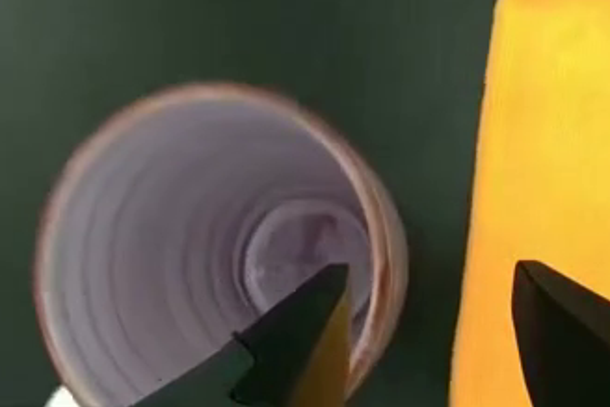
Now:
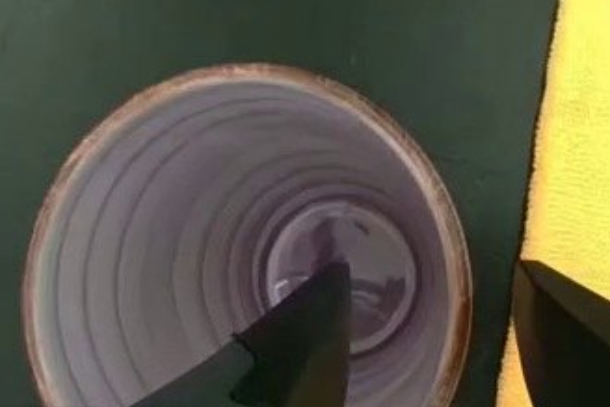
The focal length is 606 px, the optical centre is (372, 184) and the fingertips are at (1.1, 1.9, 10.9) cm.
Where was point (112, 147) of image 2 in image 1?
[102, 158]
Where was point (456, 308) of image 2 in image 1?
[395, 290]
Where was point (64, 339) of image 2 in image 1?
[75, 336]
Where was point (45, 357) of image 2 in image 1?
[62, 353]
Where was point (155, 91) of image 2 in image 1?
[135, 109]
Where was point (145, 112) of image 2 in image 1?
[125, 129]
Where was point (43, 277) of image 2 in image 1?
[51, 280]
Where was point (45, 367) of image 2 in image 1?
[64, 361]
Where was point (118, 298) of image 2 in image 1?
[117, 293]
